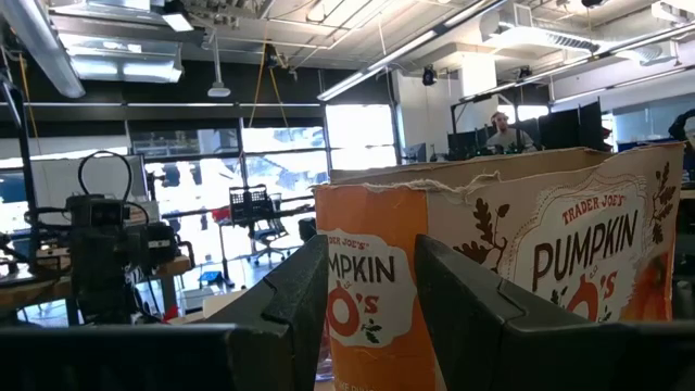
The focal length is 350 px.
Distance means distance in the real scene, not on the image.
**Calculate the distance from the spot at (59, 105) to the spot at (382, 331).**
It's about 4981 mm.

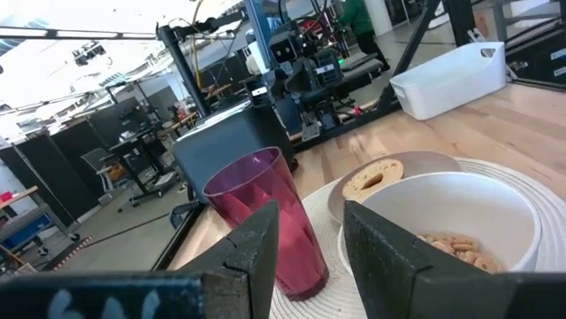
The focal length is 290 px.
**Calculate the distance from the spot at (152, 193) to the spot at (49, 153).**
It's about 1725 mm.

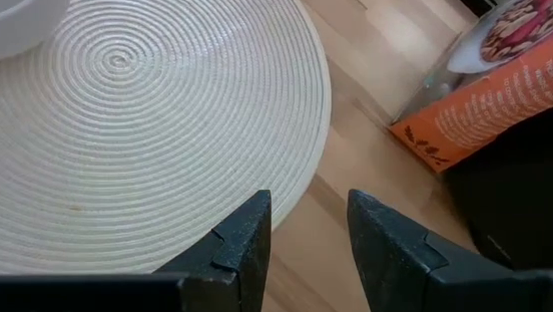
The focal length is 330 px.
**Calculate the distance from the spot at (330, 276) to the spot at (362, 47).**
It's about 229 mm.

